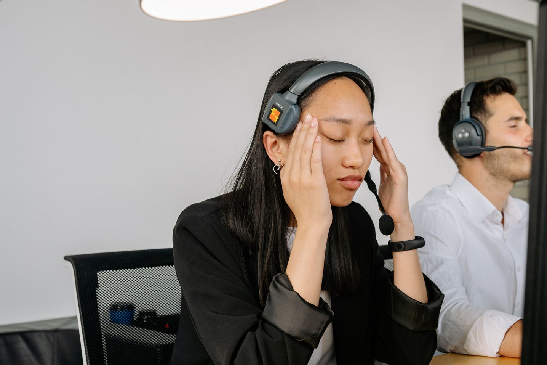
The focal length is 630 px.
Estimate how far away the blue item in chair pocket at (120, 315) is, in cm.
119.6
